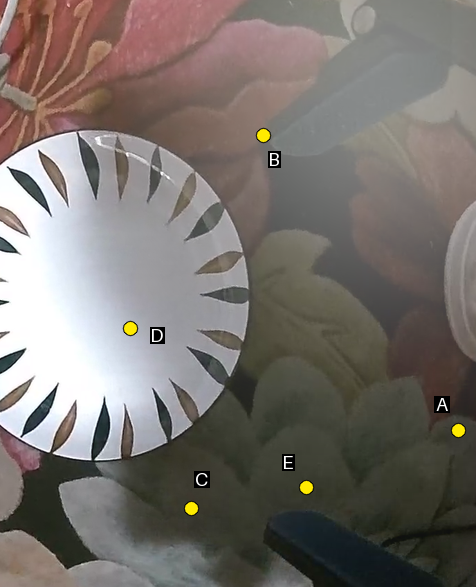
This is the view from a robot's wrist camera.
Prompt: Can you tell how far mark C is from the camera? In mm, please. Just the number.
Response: 262

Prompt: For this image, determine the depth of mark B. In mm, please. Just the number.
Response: 252

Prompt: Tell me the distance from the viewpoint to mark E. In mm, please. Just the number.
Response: 259

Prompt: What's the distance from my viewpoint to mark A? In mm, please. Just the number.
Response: 254

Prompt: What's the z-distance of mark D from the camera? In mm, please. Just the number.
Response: 256

